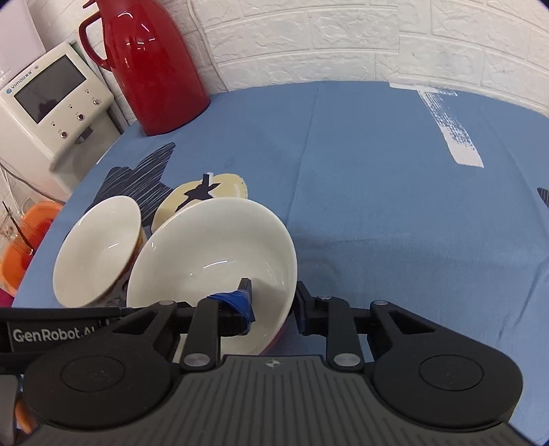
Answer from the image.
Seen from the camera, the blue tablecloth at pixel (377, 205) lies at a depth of 21 cm.
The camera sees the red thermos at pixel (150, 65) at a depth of 31 cm.
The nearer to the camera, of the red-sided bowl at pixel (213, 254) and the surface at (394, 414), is the surface at (394, 414).
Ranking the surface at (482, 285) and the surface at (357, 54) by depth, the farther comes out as the surface at (357, 54).
